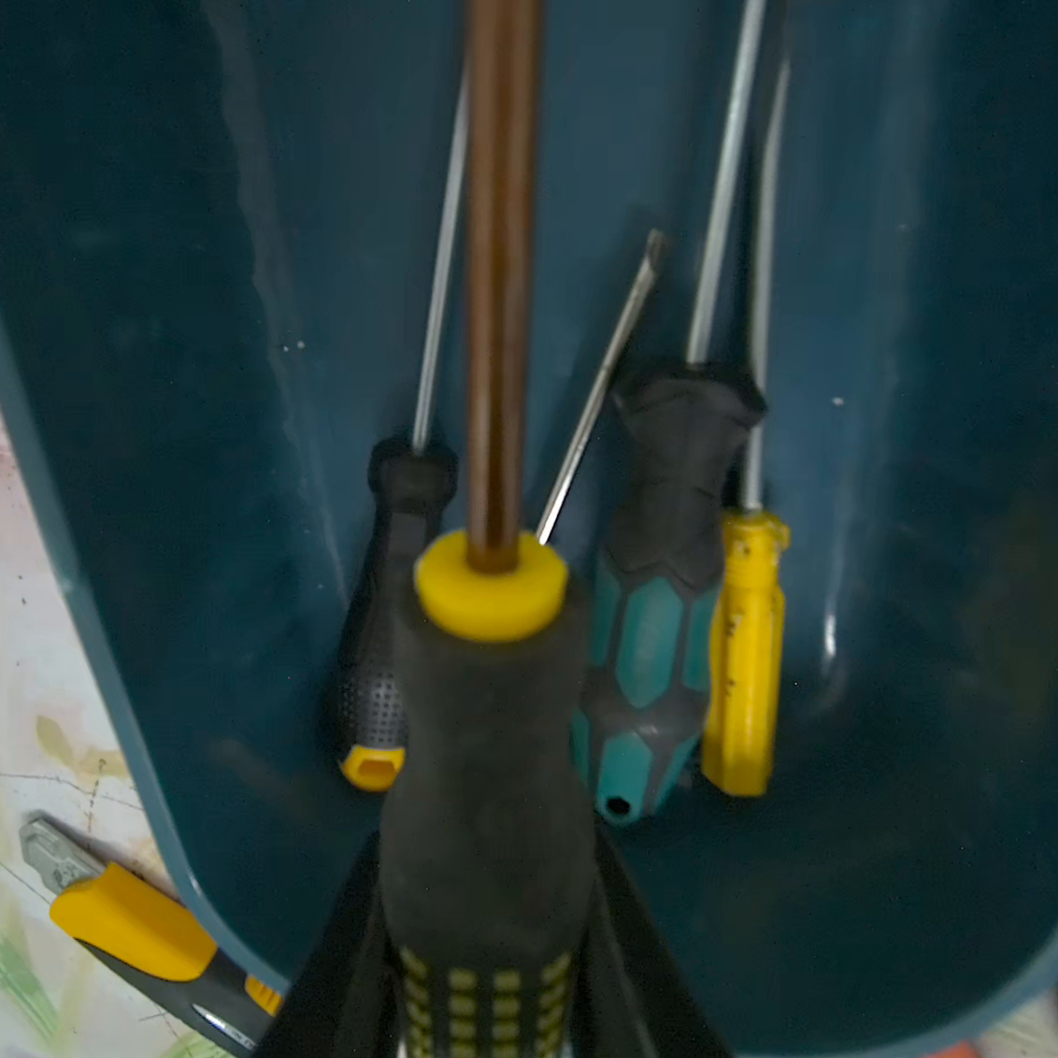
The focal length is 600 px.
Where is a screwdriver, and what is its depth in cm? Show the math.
Pixel: (687, 408)
Opposite edges: (616, 398), (753, 424)
Span in pixels = sqrt((753 - 616)^2 + (424 - 398)^2) = 139 px
True span ≈ 2.6 cm
Depth = focal length * true span / span in pixels = 600 * 2.6 / 139 = 11.2 cm
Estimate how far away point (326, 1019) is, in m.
0.060
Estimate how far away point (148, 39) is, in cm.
10.6
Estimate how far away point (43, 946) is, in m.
0.244
